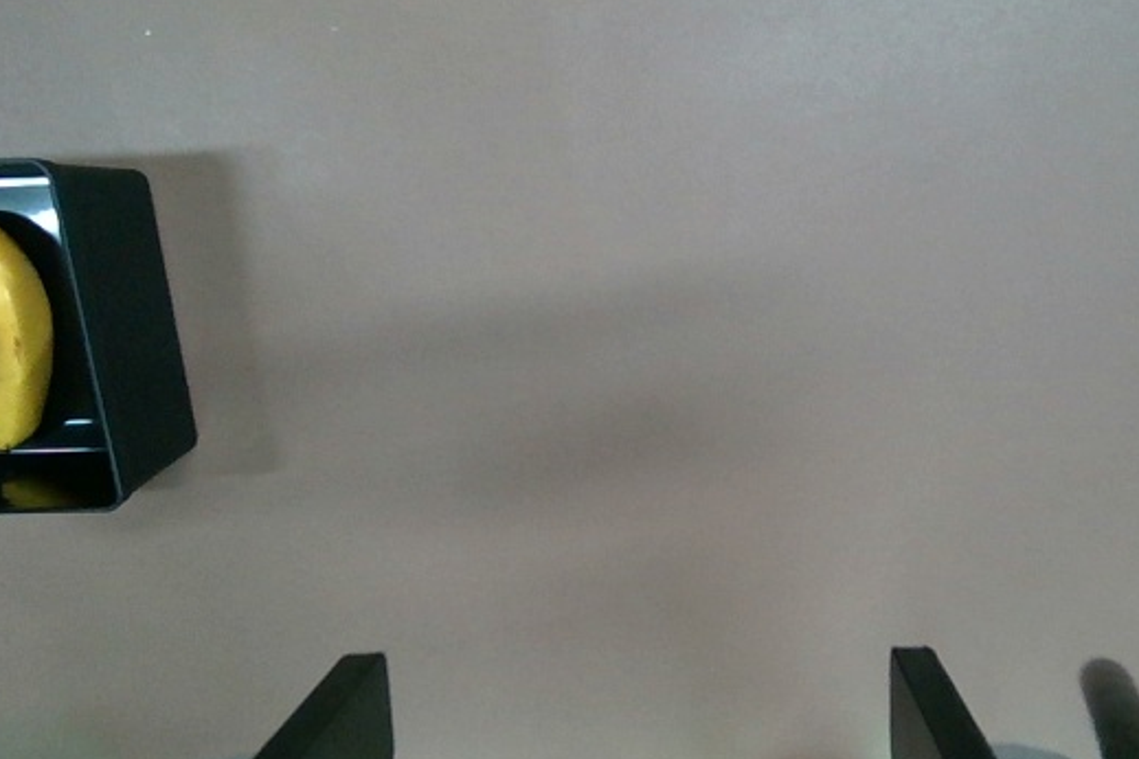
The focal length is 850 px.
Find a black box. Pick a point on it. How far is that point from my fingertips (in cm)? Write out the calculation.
Where the fingertips would meet: at (641, 663), depth ≈ 16.4 cm
Black box: at (117, 417), depth ≈ 57.9 cm
Forward = object depth - fingertip depth = 57.9 - 16.4 = 41.5 cm
Right of the fingertips ≈ -38.8 cm
Down from the fingertips ≈ -1.6 cm
Distance = √(forward² + right² + down²) = √(41.5² + (-38.8)² + (-1.6)²) = 56.8 cm
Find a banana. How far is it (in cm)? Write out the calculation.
Pixel: (20, 312)
Edges: (20, 248), (20, 444)
Size in the image = 444 - 248 = 196 px
Physical size ≈ 15.1 cm
Distance = focal length · physical size / size in the image = 850 · 15.1 / 196 = 65.5 cm
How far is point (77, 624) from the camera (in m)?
0.74
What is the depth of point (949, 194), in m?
0.60
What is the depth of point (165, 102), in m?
0.62
